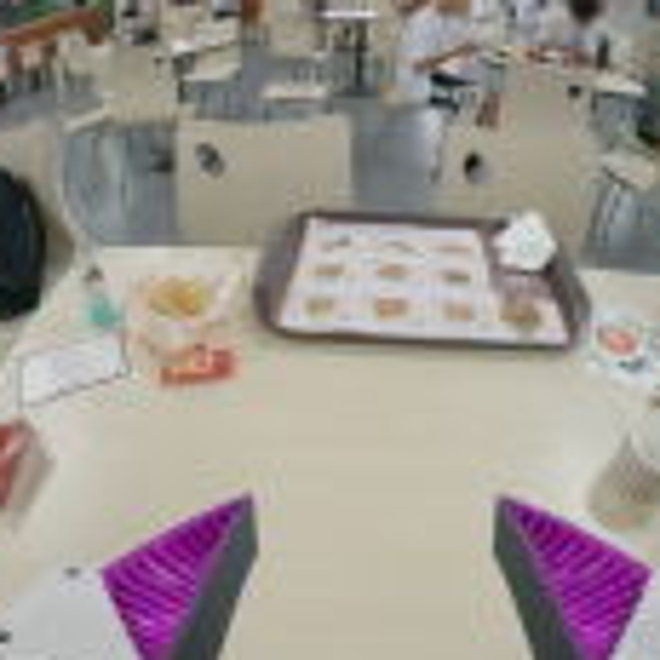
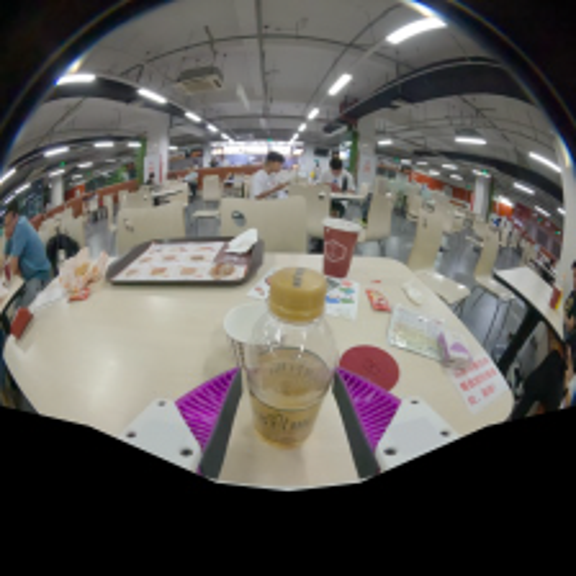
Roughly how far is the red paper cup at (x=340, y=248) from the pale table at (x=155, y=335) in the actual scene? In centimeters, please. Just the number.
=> 40.5
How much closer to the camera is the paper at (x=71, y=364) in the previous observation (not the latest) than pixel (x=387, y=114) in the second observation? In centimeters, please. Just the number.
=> 368.3
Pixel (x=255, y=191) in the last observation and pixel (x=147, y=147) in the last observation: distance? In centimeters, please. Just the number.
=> 564.9
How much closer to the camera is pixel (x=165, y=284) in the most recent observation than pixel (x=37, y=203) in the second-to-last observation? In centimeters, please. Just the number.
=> 67.6
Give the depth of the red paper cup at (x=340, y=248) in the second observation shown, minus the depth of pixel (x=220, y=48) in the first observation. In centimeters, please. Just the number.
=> -199.7
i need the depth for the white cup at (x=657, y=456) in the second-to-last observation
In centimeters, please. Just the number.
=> 39.7
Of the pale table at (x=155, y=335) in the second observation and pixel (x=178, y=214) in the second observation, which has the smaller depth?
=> pale table at (x=155, y=335) in the second observation
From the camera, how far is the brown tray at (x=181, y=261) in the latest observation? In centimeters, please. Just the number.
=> 54.2
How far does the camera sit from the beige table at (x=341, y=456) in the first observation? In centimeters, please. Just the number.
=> 46.6
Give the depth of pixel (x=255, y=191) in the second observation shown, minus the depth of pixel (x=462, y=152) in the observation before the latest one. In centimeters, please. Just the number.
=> 142.2
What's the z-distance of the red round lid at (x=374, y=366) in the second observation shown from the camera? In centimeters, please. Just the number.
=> 28.7
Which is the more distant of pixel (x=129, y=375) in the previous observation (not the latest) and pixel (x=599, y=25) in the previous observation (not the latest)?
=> pixel (x=599, y=25) in the previous observation (not the latest)
